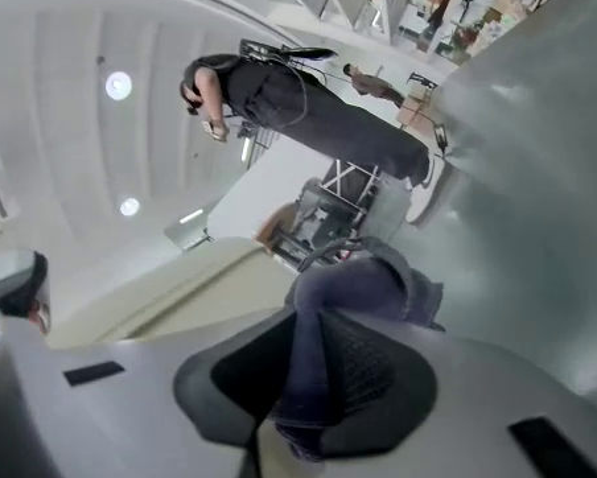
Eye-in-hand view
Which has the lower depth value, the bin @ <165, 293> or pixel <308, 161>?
bin @ <165, 293>
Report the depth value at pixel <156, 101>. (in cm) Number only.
389.2
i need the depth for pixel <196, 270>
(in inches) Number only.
6.1
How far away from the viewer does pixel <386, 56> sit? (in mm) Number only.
1492
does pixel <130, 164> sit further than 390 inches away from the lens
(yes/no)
no
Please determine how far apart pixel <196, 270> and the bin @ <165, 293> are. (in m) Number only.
0.033
